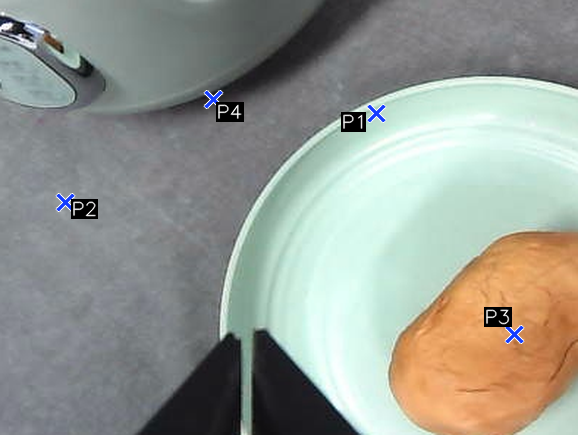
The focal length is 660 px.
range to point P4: 33.9cm
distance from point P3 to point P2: 23.4cm
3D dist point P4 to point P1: 9.4cm
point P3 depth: 22.1cm
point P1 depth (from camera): 28.6cm
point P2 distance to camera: 34.8cm
